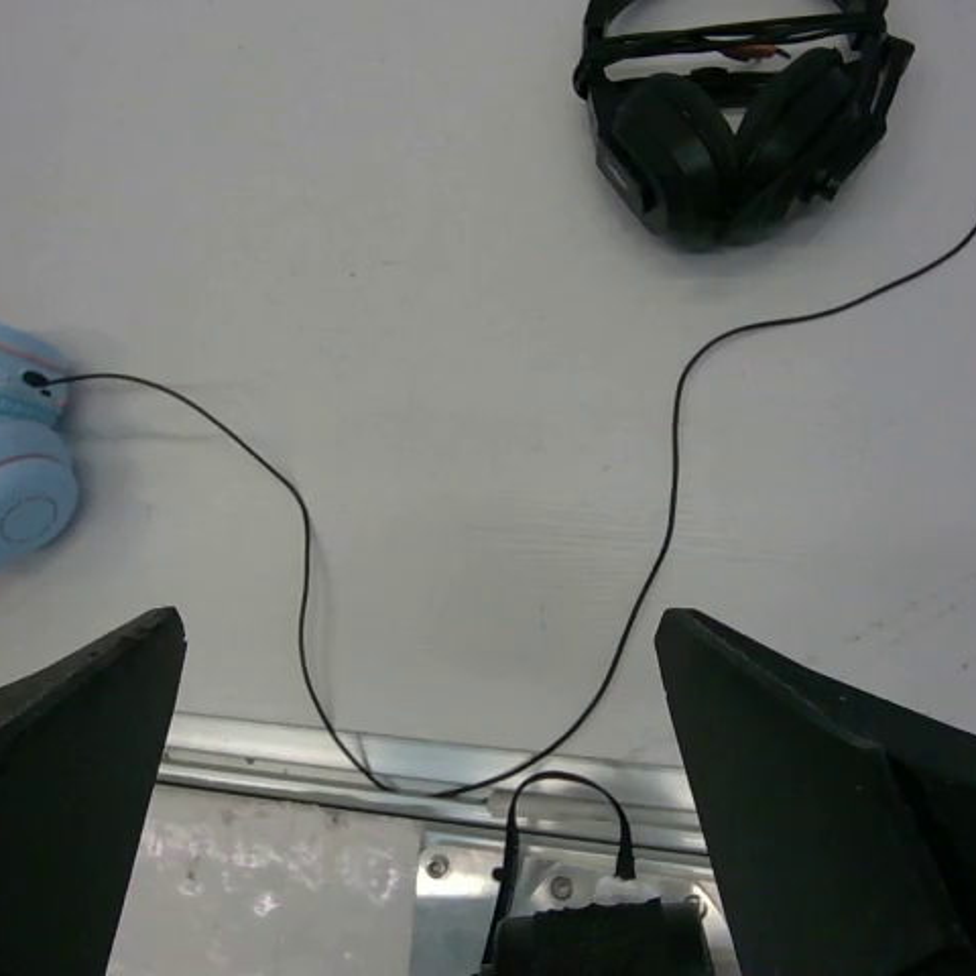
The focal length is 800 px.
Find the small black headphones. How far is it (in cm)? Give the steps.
Pixel: (704, 184)
Edges: (592, 124), (885, 124)
Size in pixels = 885 - 592 = 293 px
Actual size: about 14.0 cm
Depth = focal length * actual size / size in pixels = 800 * 14.0 / 293 = 38.2 cm
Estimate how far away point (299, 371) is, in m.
0.479
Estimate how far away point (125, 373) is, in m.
0.507
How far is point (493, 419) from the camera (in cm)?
44.5
